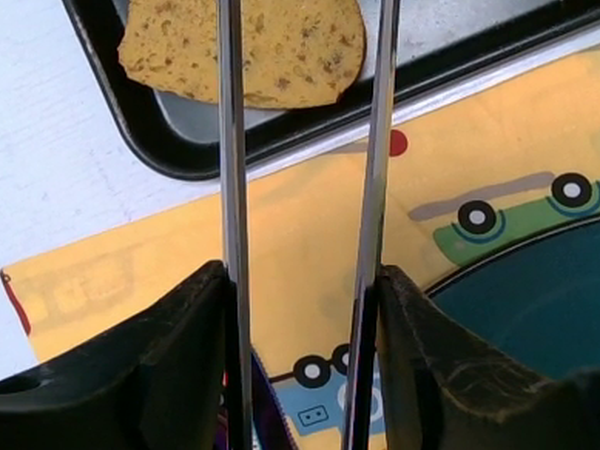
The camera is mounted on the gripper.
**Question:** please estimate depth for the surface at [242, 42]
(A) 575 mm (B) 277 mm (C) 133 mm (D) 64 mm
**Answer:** B

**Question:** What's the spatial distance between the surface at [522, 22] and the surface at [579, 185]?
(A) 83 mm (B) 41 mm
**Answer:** A

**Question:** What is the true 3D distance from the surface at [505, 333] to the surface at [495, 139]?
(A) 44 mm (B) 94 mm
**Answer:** B

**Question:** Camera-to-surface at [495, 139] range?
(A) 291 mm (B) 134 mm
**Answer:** A

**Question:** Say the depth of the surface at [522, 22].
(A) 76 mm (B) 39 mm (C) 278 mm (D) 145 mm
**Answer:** C

